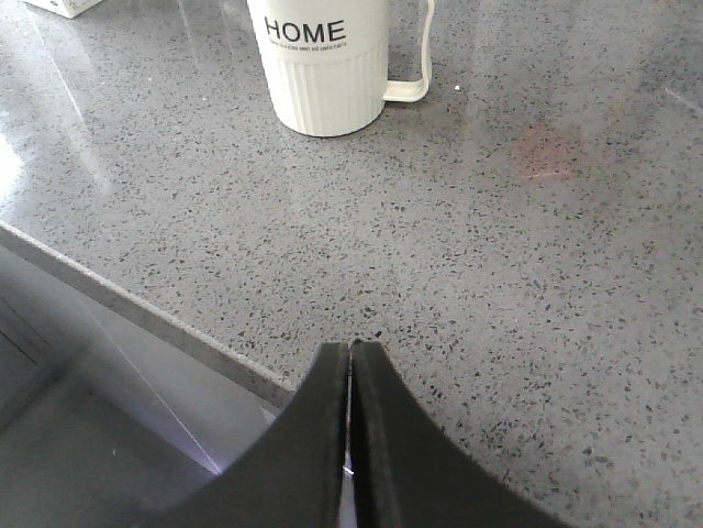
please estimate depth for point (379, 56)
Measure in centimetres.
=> 32.6
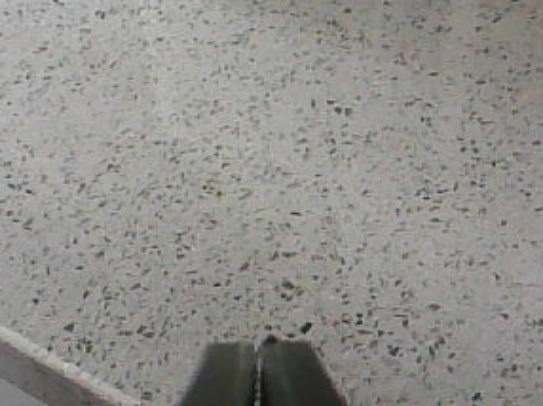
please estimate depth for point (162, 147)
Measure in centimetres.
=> 30.4
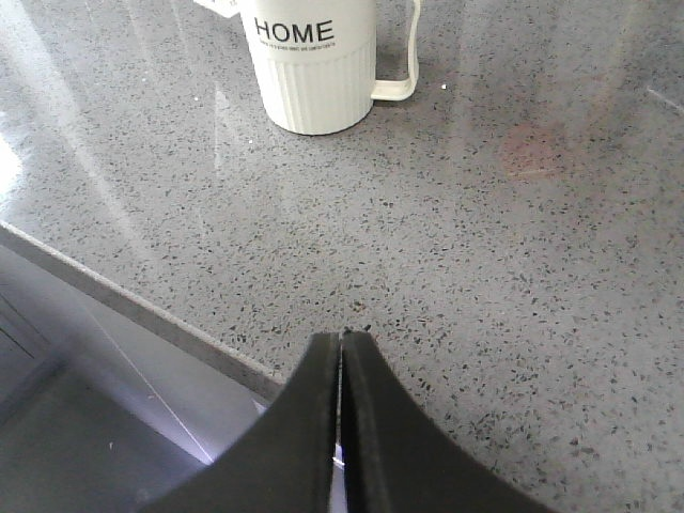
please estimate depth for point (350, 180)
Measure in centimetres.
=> 32.2
